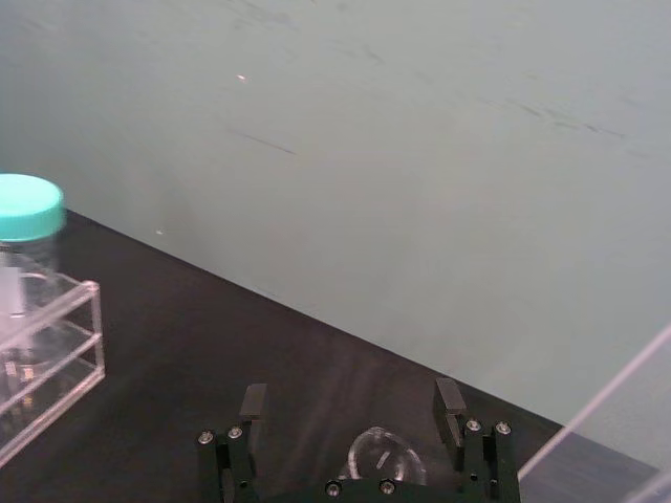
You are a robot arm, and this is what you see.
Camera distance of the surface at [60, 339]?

Its depth is about 20.6 centimetres.

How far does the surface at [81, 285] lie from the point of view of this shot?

I'd say 20.4 centimetres.

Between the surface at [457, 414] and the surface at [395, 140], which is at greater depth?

The farther one is the surface at [395, 140].

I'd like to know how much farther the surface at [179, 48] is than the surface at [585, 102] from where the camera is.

Depth difference is 13.3 centimetres.

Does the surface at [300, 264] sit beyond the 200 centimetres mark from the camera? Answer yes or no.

No

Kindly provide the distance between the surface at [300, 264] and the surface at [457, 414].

Approximately 66.0 centimetres.

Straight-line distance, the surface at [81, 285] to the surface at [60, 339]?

Roughly 2.9 centimetres in a straight line.

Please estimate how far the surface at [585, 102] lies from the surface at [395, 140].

About 24.7 centimetres apart.

